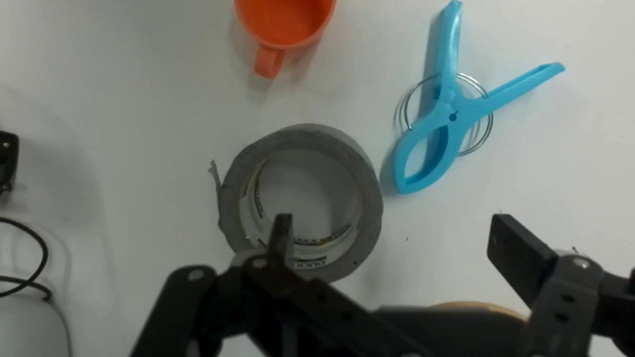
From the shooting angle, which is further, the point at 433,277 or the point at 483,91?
the point at 433,277

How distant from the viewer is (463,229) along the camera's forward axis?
0.264 m

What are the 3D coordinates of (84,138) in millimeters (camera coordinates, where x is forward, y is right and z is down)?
(273, -176, -31)

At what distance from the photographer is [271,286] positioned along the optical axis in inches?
4.03

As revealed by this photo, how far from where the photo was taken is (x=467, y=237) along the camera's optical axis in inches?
10.41

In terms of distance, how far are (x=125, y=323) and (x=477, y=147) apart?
0.310 meters

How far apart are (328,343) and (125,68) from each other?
25.5 centimetres

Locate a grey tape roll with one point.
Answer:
(369,218)

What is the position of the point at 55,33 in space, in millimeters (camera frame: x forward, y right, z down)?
(259, -187, -103)

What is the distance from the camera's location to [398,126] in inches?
9.93

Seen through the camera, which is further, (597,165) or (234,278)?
(597,165)

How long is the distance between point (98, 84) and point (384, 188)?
0.721 feet

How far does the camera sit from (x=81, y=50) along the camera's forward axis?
0.260 meters

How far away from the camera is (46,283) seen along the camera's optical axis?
30.2 centimetres

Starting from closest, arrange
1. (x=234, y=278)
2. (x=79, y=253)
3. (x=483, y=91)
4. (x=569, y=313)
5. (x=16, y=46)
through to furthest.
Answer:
(x=569, y=313), (x=234, y=278), (x=483, y=91), (x=16, y=46), (x=79, y=253)

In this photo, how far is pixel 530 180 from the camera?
252 mm

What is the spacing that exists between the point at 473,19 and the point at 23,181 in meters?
0.350

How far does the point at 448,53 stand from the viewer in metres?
0.227
